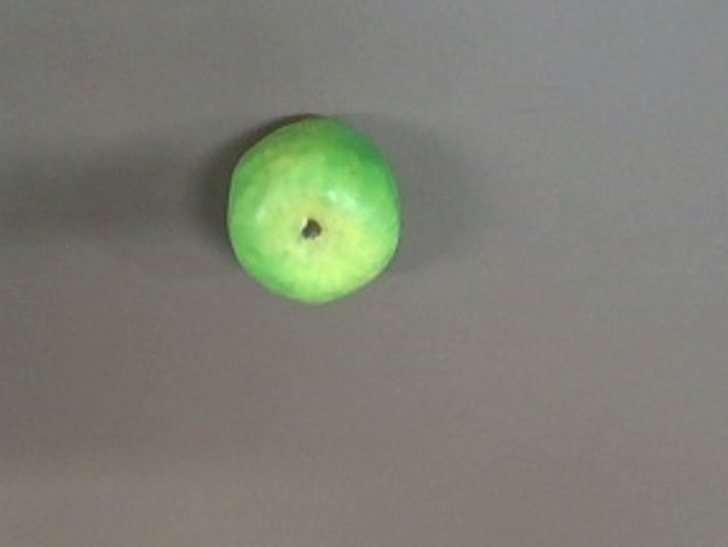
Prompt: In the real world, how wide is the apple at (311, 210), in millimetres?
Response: approximately 75 millimetres

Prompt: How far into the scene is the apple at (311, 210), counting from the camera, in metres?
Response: approximately 0.408 metres

